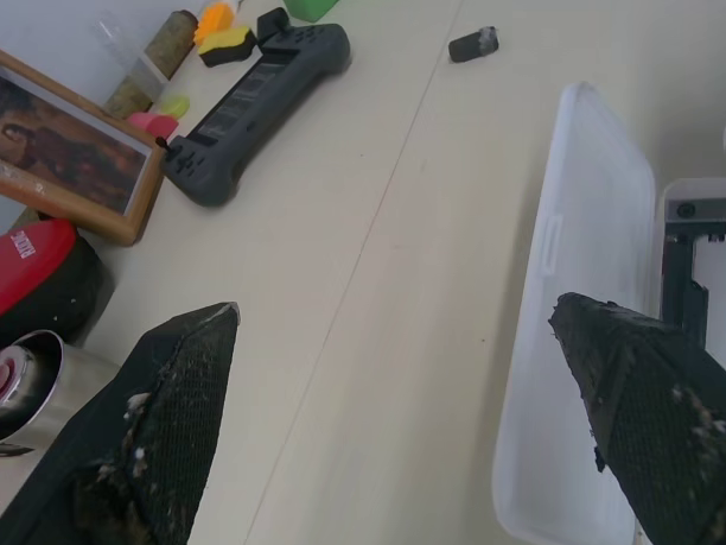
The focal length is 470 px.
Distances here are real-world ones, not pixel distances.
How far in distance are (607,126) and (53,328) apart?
19.05 inches

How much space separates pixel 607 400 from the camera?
81mm

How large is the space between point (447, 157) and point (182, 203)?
31.4cm

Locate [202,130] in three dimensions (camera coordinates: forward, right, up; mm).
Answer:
(537, -184, 164)

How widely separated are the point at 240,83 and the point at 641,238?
18.24 inches

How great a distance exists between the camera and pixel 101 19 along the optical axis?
0.587m

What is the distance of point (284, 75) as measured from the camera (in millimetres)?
501

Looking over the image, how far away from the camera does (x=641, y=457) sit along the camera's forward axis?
7.2 cm

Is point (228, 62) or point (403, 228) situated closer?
point (403, 228)

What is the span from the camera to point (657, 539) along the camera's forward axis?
6.8 cm

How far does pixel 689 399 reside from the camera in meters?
0.063

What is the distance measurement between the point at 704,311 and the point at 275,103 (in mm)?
420

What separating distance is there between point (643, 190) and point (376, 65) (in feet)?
1.036

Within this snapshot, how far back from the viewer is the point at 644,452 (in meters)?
0.072

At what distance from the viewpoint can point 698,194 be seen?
0.950ft

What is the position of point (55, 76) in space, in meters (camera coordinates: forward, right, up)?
(0.599, -0.398, 0.254)

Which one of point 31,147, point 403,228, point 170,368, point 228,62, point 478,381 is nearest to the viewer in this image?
point 170,368

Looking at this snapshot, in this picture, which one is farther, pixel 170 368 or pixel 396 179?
pixel 396 179

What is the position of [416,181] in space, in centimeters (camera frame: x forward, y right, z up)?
(39.7, 4.5, 7.7)

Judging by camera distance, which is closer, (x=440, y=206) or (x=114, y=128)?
(x=440, y=206)

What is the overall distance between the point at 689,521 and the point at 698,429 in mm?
13

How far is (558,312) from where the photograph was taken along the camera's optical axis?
0.103 m

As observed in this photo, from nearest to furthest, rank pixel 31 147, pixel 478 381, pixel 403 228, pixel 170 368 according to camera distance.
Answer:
pixel 170 368 → pixel 478 381 → pixel 403 228 → pixel 31 147
